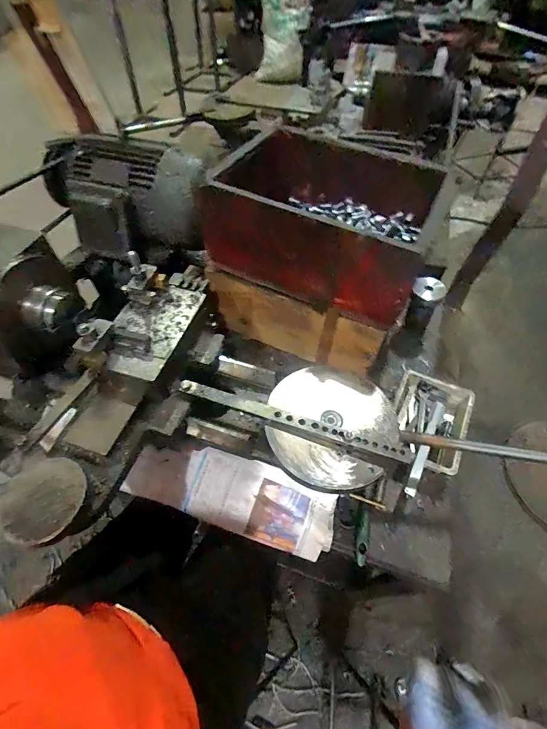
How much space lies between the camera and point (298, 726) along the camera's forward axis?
0.923 m

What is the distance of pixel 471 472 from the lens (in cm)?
123.3

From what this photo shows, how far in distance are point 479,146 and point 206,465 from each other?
1.166 m

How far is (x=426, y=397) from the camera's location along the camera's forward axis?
2.196 ft

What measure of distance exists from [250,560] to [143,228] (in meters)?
0.680

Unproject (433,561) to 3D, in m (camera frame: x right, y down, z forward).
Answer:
(0.235, 0.290, 0.512)

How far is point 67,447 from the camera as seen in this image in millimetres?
460

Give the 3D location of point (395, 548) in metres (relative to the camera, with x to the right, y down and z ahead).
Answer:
(0.188, 0.286, 0.537)

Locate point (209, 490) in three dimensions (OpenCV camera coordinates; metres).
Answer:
(-0.105, 0.207, 0.563)

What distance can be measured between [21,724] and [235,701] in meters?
0.383

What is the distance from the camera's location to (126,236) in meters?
0.736

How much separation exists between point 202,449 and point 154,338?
201 millimetres

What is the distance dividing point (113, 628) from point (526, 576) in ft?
4.591

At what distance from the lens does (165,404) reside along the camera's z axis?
0.518 meters

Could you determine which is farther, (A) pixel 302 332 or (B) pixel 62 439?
(A) pixel 302 332

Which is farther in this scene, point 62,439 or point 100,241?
point 100,241

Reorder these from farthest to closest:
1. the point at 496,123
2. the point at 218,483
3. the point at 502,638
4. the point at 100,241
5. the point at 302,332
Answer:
the point at 502,638 → the point at 496,123 → the point at 100,241 → the point at 302,332 → the point at 218,483

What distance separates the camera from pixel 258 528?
54.6 centimetres

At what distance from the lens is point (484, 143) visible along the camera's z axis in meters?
1.031

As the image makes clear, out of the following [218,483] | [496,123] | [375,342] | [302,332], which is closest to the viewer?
[218,483]

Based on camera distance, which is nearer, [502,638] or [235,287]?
[235,287]

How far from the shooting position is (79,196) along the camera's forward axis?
0.664 m

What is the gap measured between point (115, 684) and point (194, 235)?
720mm
